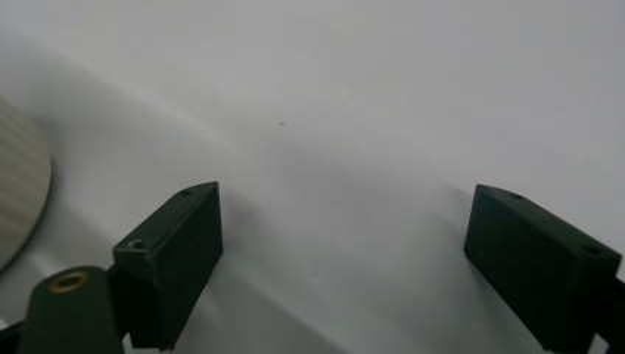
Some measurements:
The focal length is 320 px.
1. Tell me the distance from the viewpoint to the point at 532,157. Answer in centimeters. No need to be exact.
12 cm
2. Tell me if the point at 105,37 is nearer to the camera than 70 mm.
no
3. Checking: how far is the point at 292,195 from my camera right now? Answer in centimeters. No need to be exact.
11 cm
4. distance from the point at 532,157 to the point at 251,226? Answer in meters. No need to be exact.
0.10 m
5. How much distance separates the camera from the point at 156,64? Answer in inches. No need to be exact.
6 in
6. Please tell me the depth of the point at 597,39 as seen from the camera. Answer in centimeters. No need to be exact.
15 cm
